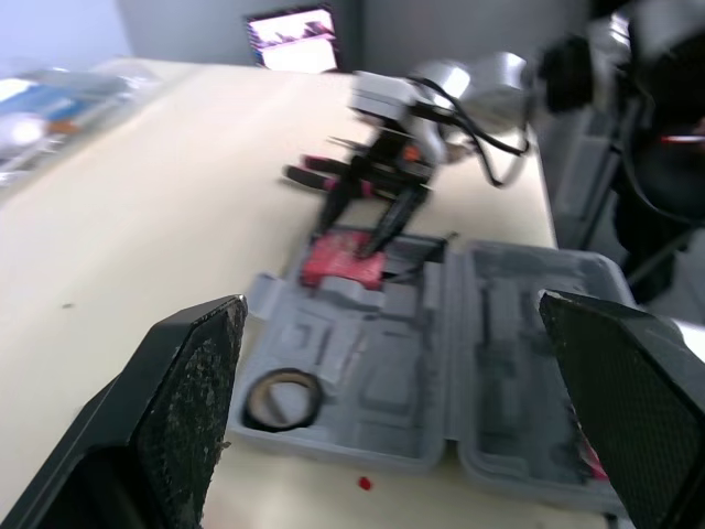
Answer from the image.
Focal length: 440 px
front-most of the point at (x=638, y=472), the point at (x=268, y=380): The point at (x=638, y=472)
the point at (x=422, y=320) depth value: 29.5 centimeters
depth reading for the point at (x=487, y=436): 23.0 centimeters
